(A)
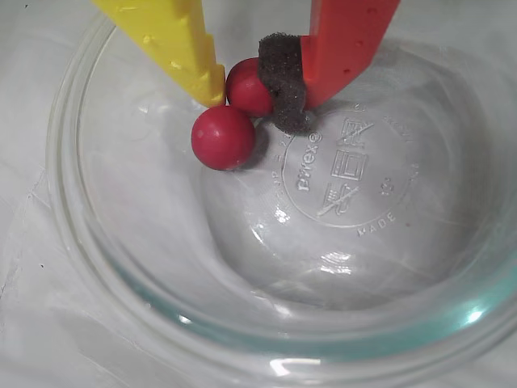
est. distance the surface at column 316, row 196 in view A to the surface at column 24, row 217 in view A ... 6.2 inches
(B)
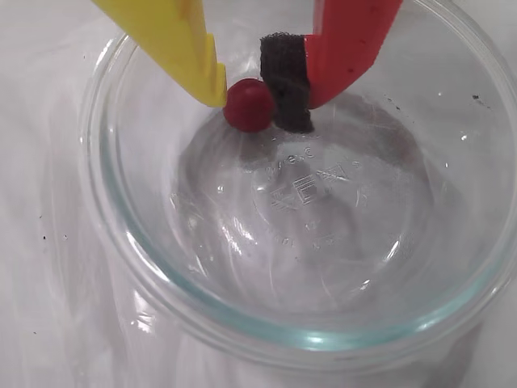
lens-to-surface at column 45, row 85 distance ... 5.4 inches
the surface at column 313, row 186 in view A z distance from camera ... 3.7 inches
